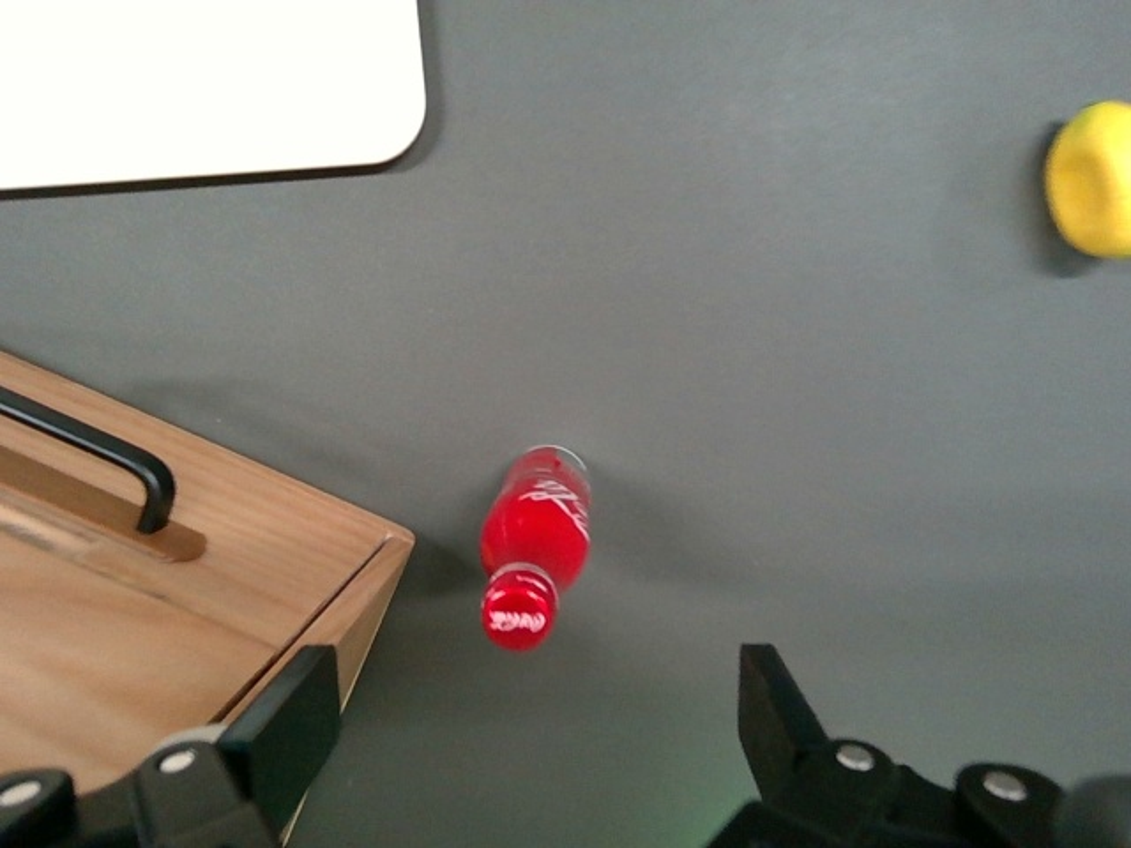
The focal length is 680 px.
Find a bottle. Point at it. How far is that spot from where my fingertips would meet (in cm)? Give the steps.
Where the fingertips would meet: pixel (530, 659), depth ≈ 15.5 cm
Bottle: pixel (536, 529), depth ≈ 30.9 cm
Forward = object depth − fingertip depth = 30.9 − 15.5 = 15.4 cm
Right of the fingertips ≈ -0.7 cm
Down from the fingertips ≈ -0.6 cm
Distance = √(forward² + right² + down²) = √(15.4² + (-0.7)² + (-0.6)²) = 15.4 cm
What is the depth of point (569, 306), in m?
0.409
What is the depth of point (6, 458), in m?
0.304
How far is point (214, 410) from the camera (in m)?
0.422
